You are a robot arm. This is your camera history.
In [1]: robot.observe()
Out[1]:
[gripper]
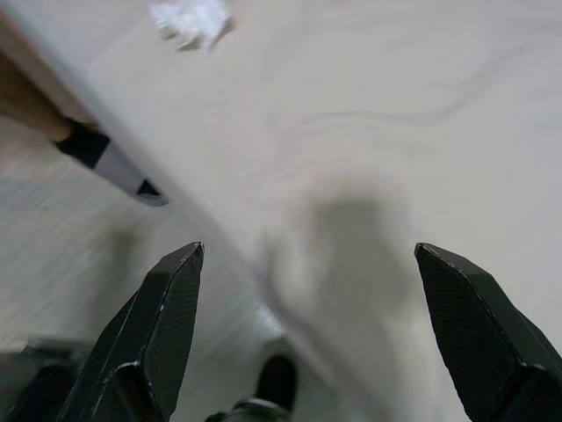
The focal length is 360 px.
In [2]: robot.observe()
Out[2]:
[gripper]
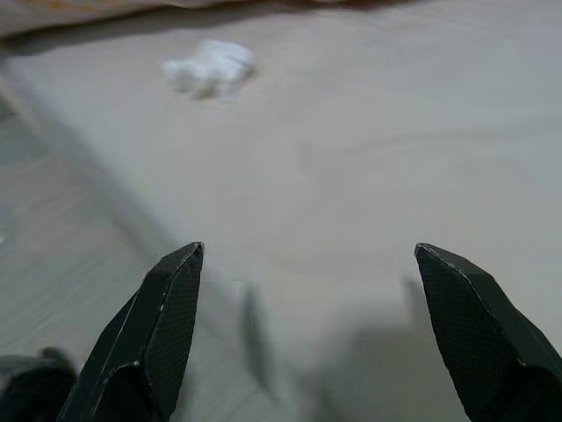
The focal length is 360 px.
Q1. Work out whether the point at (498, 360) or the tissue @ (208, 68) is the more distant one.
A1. tissue @ (208, 68)

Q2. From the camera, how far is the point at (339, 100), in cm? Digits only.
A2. 23.1

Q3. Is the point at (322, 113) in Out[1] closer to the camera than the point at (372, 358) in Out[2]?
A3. Nope.

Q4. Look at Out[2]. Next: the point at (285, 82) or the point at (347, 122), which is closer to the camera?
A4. point at (347, 122)

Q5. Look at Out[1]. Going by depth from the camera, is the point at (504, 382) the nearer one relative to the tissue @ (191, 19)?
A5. Yep.

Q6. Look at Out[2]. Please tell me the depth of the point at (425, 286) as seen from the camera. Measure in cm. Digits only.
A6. 10.4

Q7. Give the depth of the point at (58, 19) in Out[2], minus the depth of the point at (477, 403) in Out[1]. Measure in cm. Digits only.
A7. 25.8

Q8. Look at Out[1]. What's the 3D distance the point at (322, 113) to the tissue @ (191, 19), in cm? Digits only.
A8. 14.6

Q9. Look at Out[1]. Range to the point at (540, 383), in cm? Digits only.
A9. 6.4

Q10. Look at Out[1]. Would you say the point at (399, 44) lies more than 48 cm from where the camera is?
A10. Nope.

